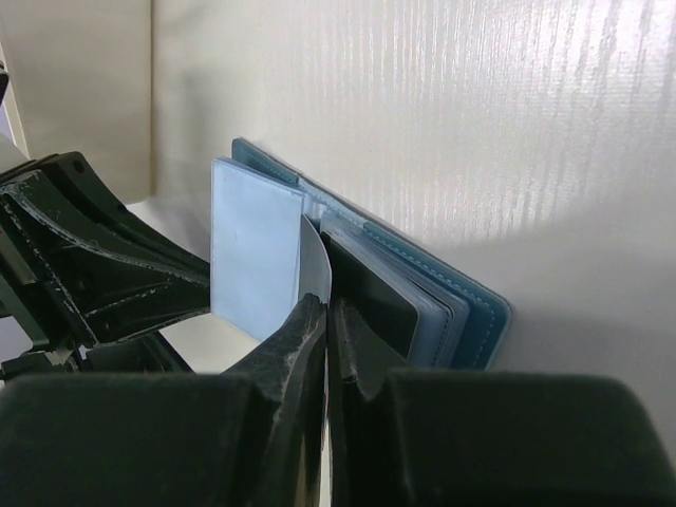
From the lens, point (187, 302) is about 23.5 cm away.
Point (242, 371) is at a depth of 7.6 cm.
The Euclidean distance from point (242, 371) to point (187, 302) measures 17.3 cm.
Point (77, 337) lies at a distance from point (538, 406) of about 24.8 cm.
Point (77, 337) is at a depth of 22.2 cm.
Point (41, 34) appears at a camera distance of 22.3 cm.
